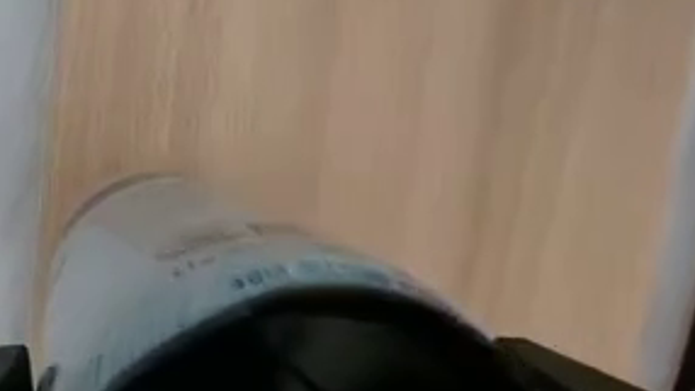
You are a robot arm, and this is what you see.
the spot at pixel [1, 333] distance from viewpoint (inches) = 10.0
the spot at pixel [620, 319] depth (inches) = 11.0
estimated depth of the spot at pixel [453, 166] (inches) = 10.1
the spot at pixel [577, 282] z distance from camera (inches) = 10.8
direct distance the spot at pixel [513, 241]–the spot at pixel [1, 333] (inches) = 6.8
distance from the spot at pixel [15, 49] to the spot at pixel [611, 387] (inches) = 8.5
